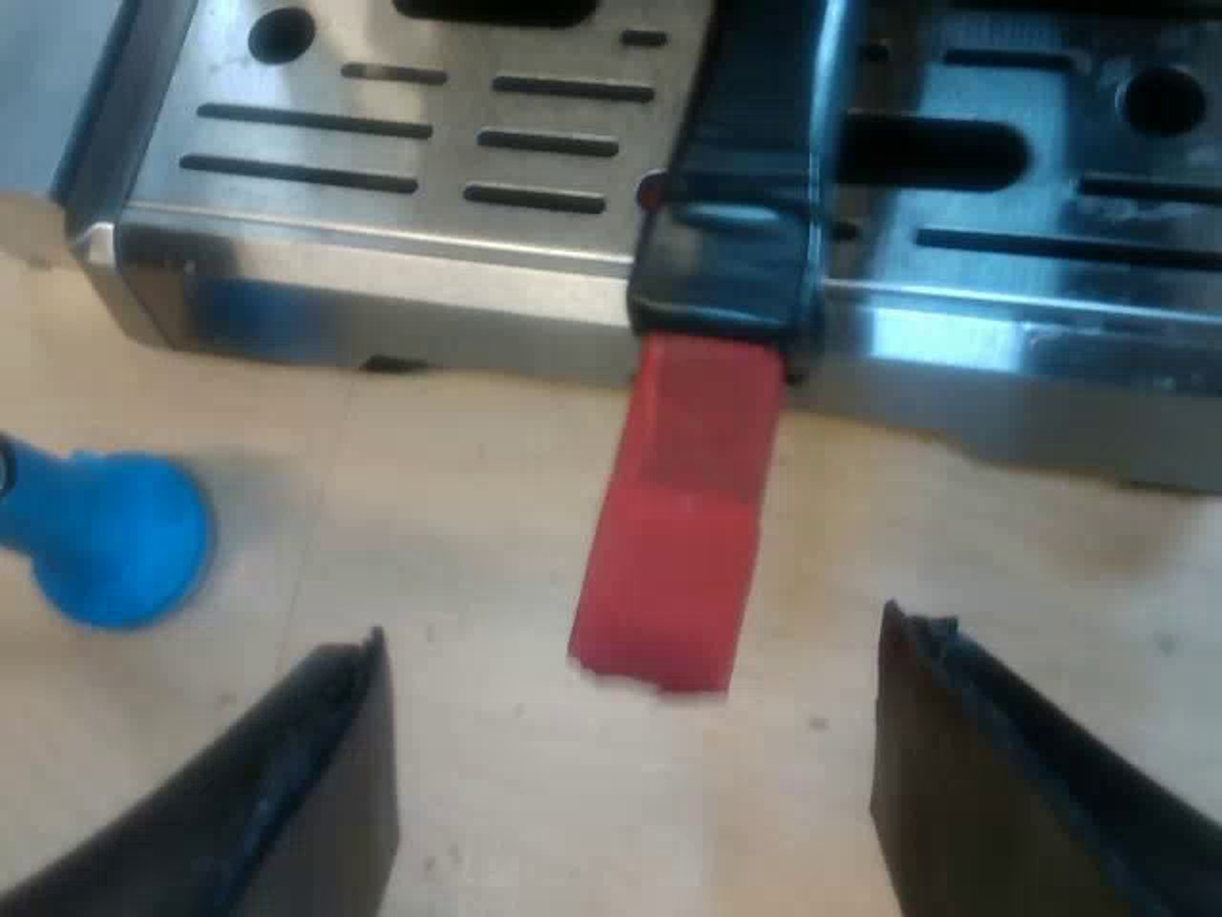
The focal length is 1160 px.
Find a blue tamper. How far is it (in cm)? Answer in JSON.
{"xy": [96, 535], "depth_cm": 30.4}
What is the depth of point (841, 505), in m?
0.307
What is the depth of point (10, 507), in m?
0.276
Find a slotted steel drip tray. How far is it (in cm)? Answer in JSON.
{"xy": [382, 144], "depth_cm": 29.6}
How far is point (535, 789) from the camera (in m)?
0.298
